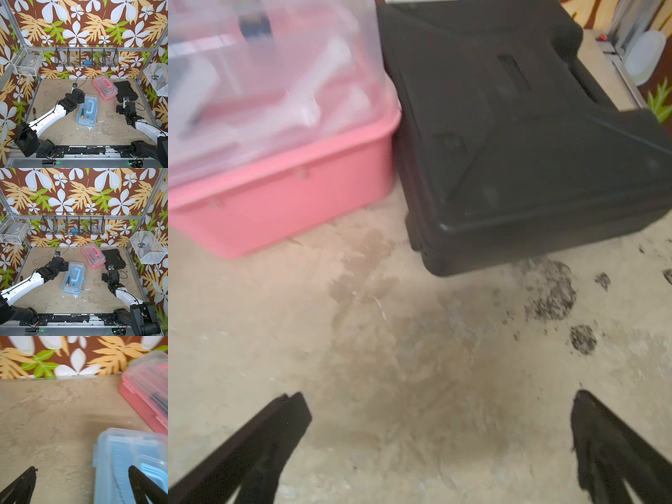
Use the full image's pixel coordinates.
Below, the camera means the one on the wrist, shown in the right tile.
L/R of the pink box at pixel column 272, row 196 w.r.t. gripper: left
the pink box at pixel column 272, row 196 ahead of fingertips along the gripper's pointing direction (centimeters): 10.2
